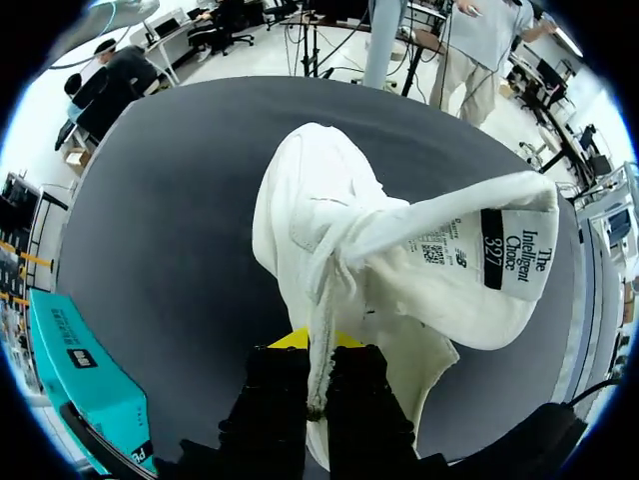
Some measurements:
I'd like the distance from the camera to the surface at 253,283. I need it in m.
The depth is 0.244 m.

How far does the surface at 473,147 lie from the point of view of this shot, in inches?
Somewhere near 11.9 in.

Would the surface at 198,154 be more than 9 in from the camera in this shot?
yes

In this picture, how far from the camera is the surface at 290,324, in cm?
The surface at 290,324 sits about 23.1 cm away.

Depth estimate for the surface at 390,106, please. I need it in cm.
Approximately 32.3 cm.

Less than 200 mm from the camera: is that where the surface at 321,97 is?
no

